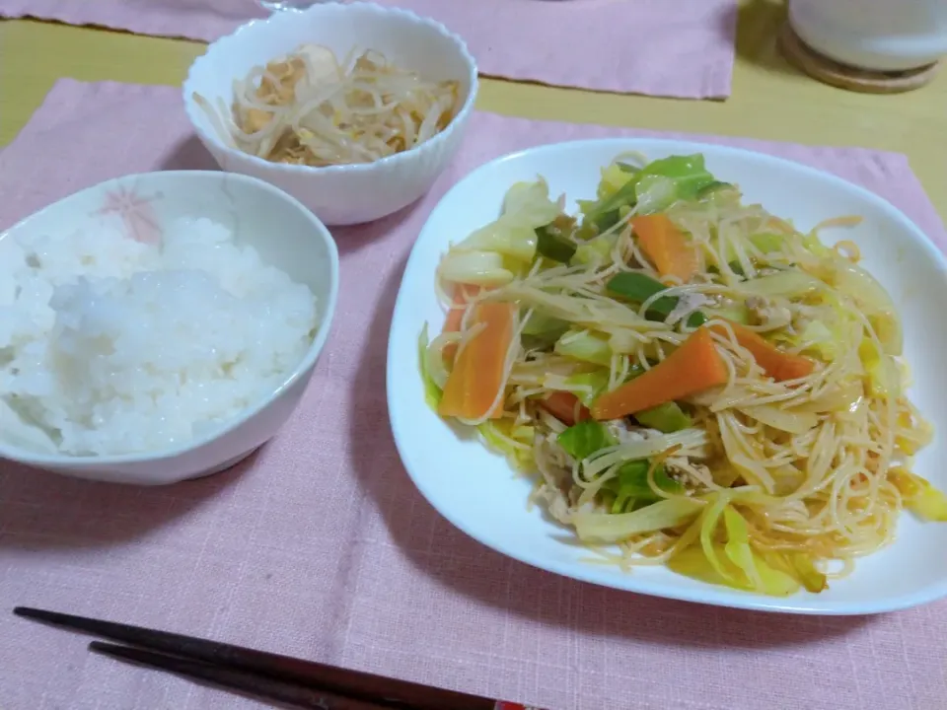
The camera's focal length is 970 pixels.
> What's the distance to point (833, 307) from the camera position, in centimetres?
37.0 centimetres, roughly.
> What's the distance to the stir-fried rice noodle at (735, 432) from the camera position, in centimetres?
34.3 centimetres, roughly.
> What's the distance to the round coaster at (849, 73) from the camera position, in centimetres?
53.2 centimetres, roughly.
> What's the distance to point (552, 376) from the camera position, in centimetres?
35.9 centimetres, roughly.
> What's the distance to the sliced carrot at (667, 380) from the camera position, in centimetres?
34.4 centimetres, roughly.
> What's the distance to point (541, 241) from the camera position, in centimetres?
39.9 centimetres, roughly.
